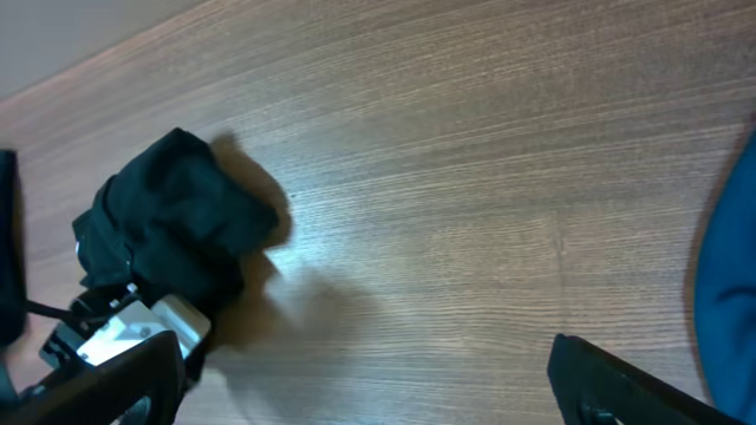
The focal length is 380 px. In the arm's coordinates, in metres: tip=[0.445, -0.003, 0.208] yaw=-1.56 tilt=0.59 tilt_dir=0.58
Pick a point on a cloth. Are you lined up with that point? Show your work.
Cloth: pixel (725, 276)
Going straight down, the gripper lands at: (470, 273)
Gap right in the picture ≈ 0.154 m
Gap up in the picture ≈ 0.004 m
Picture right, in the arm's axes = (cos(yaw), sin(yaw)) = (cos(-1.56), sin(-1.56)) = (0.011, -1.000)
Picture up, in the arm's axes = (-sin(yaw), cos(yaw)) = (1.000, 0.011)
Move = gap right × picture right + gap up × picture up = 0.154 × (0.011, -1.000) + 0.004 × (1.000, 0.011) = (0.006, -0.154) m
Goal = tip + move = (0.445, -0.003) + (0.006, -0.154) = (0.451, -0.157) m
Distance to move = √(0.006² + (-0.154)²) = 0.154 m
Lined up (within 0.02 m)? 0.154 ≥ 0.02, so no
